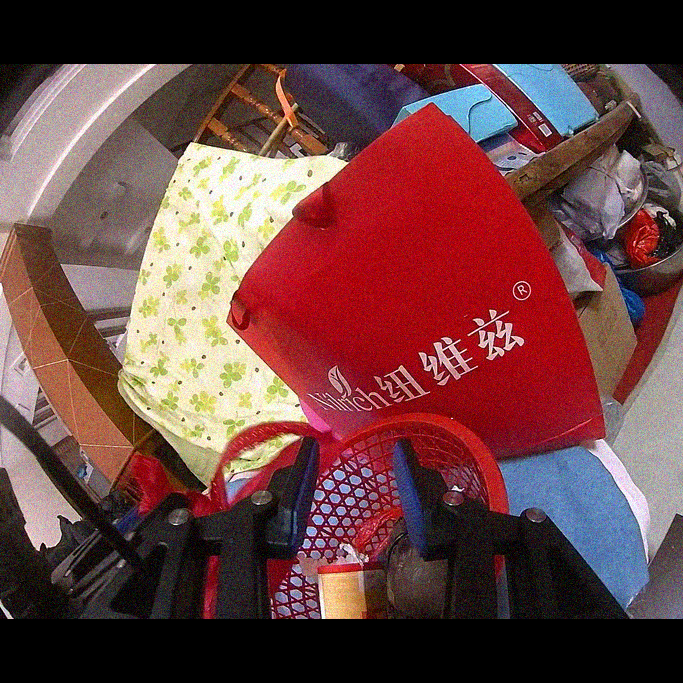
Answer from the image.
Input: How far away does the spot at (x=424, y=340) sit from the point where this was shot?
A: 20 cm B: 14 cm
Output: A
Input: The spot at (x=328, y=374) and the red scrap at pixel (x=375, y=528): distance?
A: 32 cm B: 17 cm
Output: B
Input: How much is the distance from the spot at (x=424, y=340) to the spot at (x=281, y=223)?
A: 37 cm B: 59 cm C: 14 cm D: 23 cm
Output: B
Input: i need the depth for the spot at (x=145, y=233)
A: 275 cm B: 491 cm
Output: A
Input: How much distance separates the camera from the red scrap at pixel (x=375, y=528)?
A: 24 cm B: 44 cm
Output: A
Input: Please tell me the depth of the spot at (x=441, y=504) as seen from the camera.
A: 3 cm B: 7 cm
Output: B
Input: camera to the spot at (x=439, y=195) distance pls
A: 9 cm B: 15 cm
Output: B
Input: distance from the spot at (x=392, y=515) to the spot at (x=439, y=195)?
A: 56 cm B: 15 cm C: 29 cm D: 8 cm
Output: C
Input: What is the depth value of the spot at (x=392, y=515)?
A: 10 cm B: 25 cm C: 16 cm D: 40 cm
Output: B
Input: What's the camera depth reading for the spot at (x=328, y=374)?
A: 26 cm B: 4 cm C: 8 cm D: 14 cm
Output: A
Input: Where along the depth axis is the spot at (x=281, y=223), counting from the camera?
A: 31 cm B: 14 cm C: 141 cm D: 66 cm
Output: D
